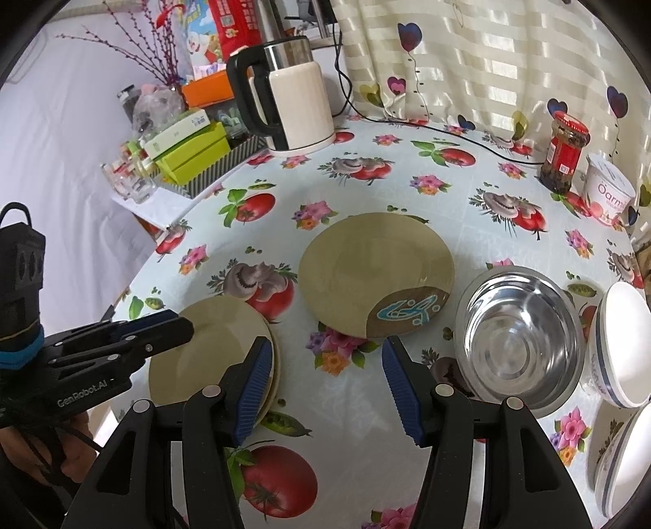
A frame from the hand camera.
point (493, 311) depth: 183 millimeters
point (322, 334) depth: 219 millimeters
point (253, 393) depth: 86 millimeters
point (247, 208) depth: 363 millimeters
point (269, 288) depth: 261 millimeters
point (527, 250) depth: 218 millimeters
